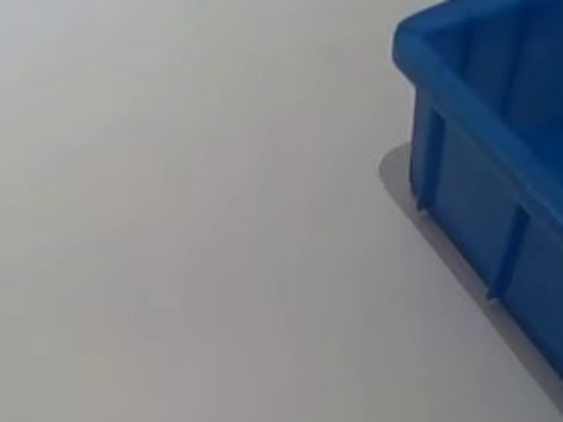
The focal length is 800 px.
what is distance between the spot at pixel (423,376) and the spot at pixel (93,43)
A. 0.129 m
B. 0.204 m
B

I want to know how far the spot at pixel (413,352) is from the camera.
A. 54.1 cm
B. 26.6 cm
B

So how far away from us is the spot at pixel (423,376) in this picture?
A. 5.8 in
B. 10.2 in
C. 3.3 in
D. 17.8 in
B

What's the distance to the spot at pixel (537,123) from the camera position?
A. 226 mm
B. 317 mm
B

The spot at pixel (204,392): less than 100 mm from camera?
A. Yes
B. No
B

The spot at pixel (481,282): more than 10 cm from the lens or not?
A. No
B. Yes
B

